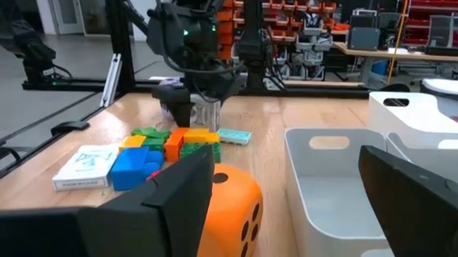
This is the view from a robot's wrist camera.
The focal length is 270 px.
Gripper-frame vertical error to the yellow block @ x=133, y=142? Down 134 mm.
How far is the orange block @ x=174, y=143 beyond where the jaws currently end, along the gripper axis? 273 mm.
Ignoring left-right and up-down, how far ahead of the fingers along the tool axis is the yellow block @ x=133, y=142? 273 mm.
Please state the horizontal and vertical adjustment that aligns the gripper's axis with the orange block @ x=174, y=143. Left 151 mm, then down 136 mm.
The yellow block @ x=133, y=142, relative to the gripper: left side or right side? Left.
